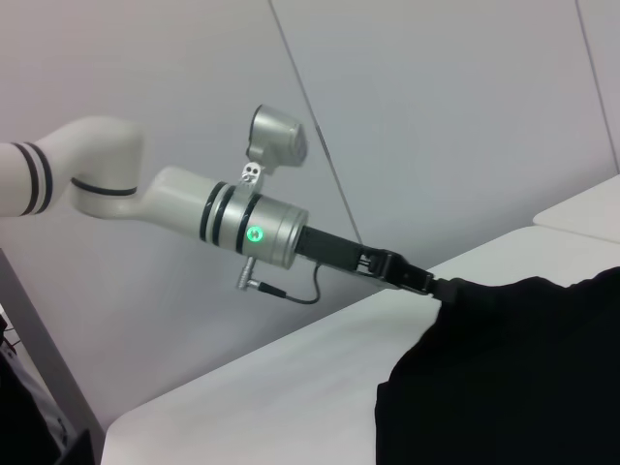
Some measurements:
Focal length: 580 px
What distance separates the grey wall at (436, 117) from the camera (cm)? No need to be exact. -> It's roughly 79cm from the lens.
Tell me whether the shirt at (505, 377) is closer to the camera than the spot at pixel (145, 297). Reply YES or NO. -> YES.
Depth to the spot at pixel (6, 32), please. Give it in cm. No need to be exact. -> Somewhere near 65cm.
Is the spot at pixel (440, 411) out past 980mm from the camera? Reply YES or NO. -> NO.
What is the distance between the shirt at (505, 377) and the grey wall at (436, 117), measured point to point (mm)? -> Straight line: 416mm.
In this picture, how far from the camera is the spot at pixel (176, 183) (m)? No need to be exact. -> I'd say 0.49m.
